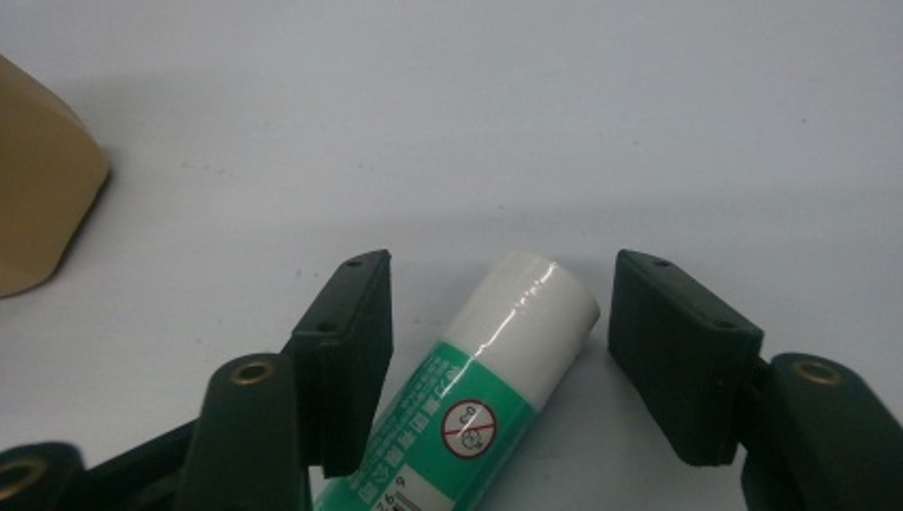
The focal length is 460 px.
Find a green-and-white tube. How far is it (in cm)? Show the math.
Position in the image: (501, 373)
Endpoints: (416, 371), (515, 446)
Size in the image = sqrt((515 - 416)^2 + (446 - 371)^2) = 124 px
True size: about 2.3 cm
Depth = focal length * true size / size in the image = 460 * 2.3 / 124 = 8.5 cm
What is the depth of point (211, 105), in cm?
17.1
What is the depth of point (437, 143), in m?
0.15
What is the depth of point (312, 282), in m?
0.13
